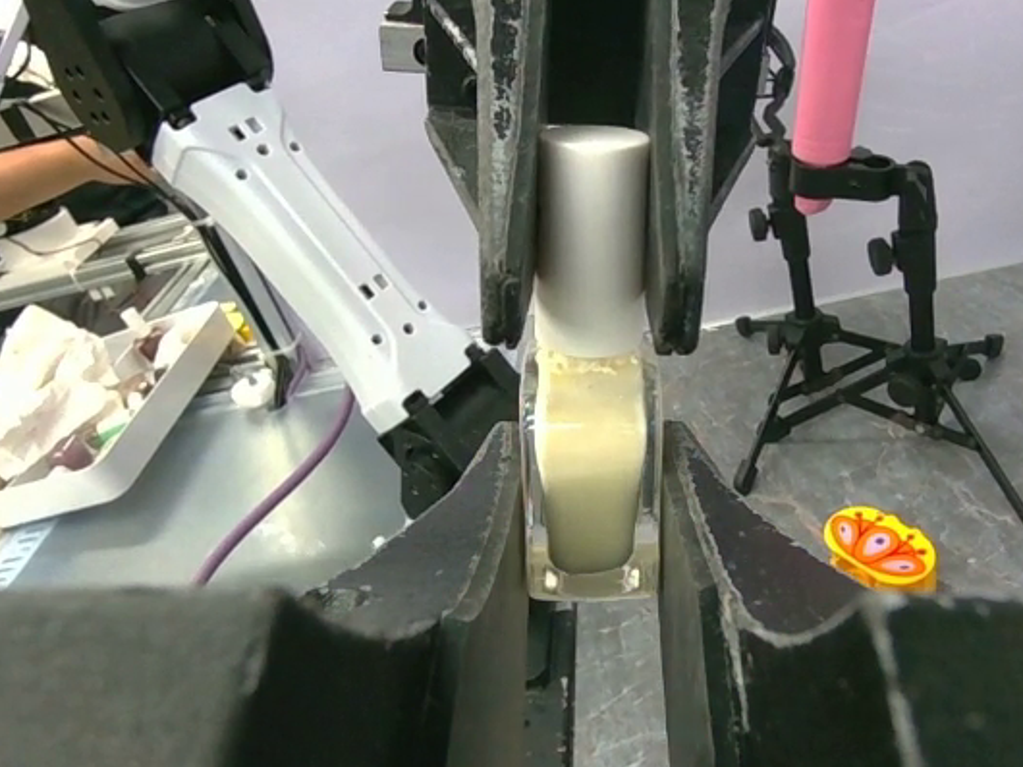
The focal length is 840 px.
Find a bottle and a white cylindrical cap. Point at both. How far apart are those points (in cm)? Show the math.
Bottle: pixel (591, 402), depth ~ 11.7 cm
White cylindrical cap: pixel (591, 157), depth ~ 11.1 cm
Gap across the image ~ 3.3 cm
Depth gap = 11.7 - 11.1 = 0.6 cm
Distance = sqrt(gap across the image**2 + depth gap**2) = sqrt(3.3**2 + 0.6**2) = 3.4 cm
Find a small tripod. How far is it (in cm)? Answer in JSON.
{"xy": [921, 364], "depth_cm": 50.8}
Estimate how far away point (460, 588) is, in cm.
8.0
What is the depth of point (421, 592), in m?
0.080
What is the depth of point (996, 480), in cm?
48.1
